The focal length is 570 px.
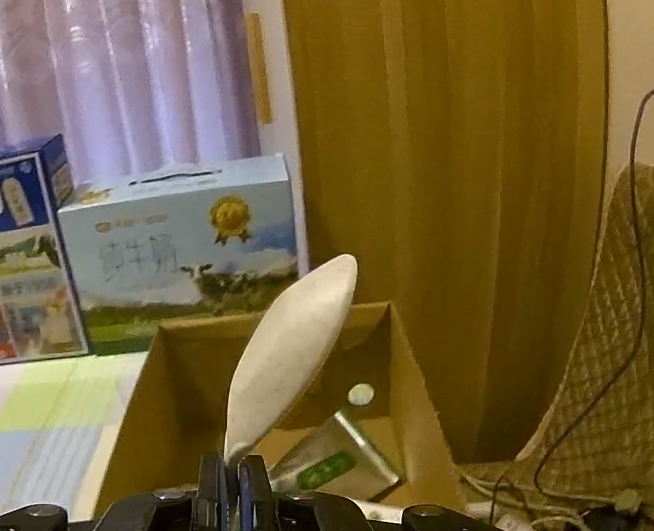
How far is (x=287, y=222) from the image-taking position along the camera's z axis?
0.657 meters

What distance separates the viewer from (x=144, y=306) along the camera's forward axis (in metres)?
0.674

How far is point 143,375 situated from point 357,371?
20.0 cm

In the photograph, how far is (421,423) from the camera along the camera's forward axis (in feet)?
1.339

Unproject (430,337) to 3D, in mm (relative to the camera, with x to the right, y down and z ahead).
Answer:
(170, 114, 928)

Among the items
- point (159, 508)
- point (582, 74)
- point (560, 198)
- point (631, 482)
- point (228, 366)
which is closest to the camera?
point (159, 508)

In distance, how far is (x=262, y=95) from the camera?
1103mm

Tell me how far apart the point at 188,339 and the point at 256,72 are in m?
0.737

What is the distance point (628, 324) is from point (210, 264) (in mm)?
579

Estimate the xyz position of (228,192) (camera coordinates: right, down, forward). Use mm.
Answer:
(-107, -82, 635)

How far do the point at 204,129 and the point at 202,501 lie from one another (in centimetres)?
149.8

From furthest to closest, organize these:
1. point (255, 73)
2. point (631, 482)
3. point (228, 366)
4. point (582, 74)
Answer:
point (255, 73) → point (582, 74) → point (631, 482) → point (228, 366)

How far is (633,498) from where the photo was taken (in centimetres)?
68.4

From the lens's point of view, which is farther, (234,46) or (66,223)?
(234,46)

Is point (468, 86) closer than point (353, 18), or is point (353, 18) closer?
point (353, 18)

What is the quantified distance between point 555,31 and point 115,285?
0.716 meters

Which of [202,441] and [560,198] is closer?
[202,441]

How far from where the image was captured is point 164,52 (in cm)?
141.9

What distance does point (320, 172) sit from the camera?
0.792 metres

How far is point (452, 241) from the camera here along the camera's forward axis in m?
0.868

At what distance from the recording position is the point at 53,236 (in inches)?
24.58

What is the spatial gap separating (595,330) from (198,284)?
1.933 ft

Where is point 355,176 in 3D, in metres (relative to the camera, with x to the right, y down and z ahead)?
(0.041, -0.124, 0.801)
